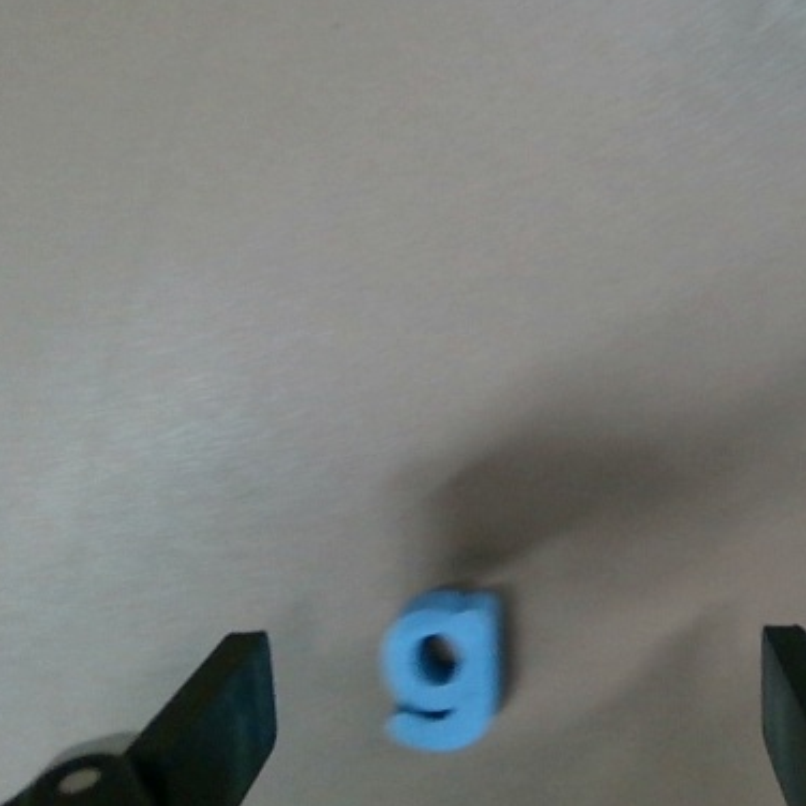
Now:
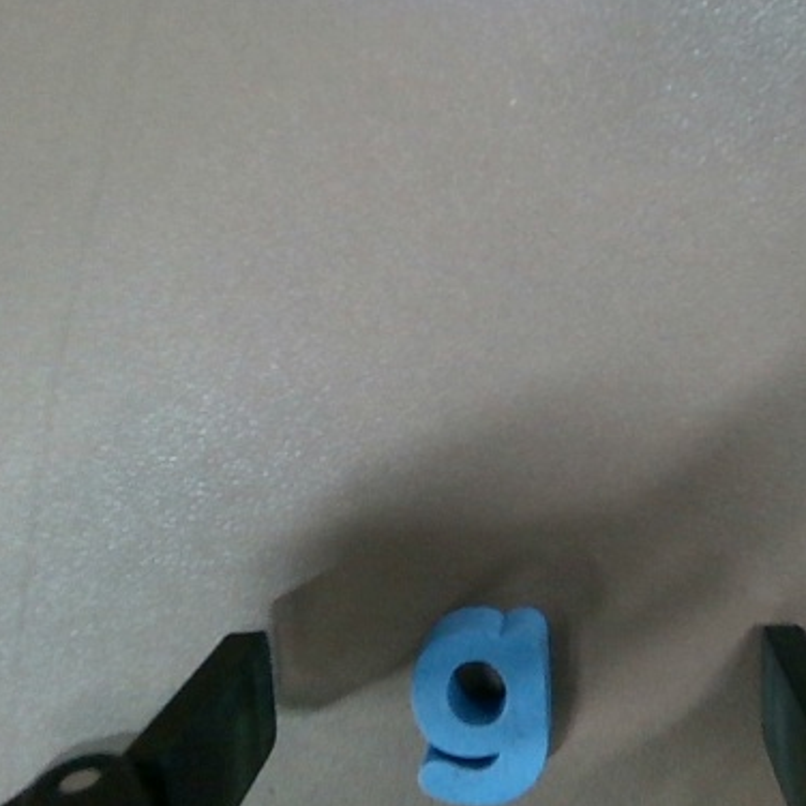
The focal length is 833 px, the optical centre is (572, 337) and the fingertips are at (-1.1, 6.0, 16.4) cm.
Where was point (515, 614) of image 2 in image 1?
[474, 596]
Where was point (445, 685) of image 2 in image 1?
[413, 652]
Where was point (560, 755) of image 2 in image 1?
[509, 712]
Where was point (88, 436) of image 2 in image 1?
[131, 441]
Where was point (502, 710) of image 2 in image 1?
[460, 673]
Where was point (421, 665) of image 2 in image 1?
[393, 635]
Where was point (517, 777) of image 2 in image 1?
[471, 727]
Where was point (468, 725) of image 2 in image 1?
[431, 685]
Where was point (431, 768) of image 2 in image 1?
[398, 719]
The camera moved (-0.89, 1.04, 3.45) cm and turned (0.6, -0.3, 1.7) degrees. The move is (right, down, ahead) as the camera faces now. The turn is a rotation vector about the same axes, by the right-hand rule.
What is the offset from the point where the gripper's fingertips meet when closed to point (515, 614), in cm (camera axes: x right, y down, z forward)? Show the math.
Same point in image 1: (474, 596)
Lens distortion: small
With the camera's turn undone = (474, 596) rotated by (-0.6, 0.3, -1.7) degrees = (486, 608)
Disparity in x = 486 − 515 = -29 px
Pixels from centre = 486 − 572 = -86 px
Depth = (focal length × move right − pixels from centre × move ahead) / disparity = (833 × (-0.89) − (-86) × 3.45) / (-29) = (-741.37 − (-296.7)) / (-29) = -444.67 / (-29) = 15.3 cm
Right of the camera = (x − centre x) × depth / focal length = (515 − 572) × 15.3 / 833 = -1.0 cm
Down from the camera = (y − centre y) × depth / focal length = (614 − 337) × 15.3 / 833 = 5.1 cm
From the fingertips = (right, down, depth) − fingertips = (-1.0, 5.1, 15.3) − (-1.1, 6.0, 16.4) = (0.1, -0.9, -1.1) cm
Between the fingers? yes
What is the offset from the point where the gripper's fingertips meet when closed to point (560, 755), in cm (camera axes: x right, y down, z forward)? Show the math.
Same point in image 1: (509, 712)
Lens distortion: small
With the camera's turn undone = (509, 712) rotated by (-0.6, 0.3, -1.7) degrees = (524, 724)
Disparity in x = 524 − 560 = -36 px
Pixels from centre = 524 − 572 = -48 px
Depth = (focal length × move right − pixels from centre × move ahead) / disparity = (833 × (-0.89) − (-48) × 3.45) / (-36) = (-741.37 − (-165.6)) / (-36) = -575.77 / (-36) = 16.0 cm
Right of the camera = (x − centre x) × depth / focal length = (560 − 572) × 16.0 / 833 = -0.2 cm
Down from the camera = (y − centre y) × depth / focal length = (755 − 337) × 16.0 / 833 = 8.0 cm
From the fingertips = (right, down, depth) − fingertips = (-0.2, 8.0, 16.0) − (-1.1, 6.0, 16.4) = (0.9, 2.0, -0.4) cm
Between the fingers? no
